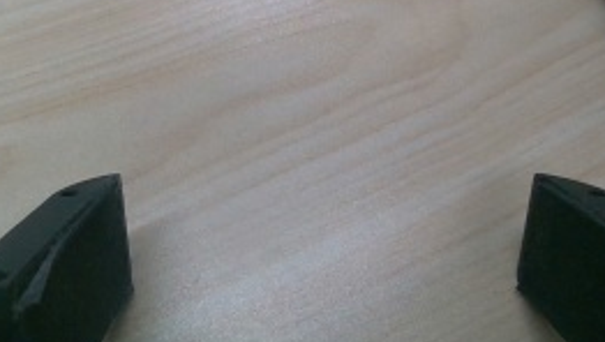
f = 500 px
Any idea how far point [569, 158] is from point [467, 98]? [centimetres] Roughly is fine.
Straight line: 3 cm.
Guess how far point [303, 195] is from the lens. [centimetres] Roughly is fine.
I'd estimate 13 cm.
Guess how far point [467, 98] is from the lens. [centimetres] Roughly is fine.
Looks like 14 cm.
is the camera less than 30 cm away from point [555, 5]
Yes
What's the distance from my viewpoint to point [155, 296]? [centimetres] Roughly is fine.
Point [155, 296] sits about 11 cm away.
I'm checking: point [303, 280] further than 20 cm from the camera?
No
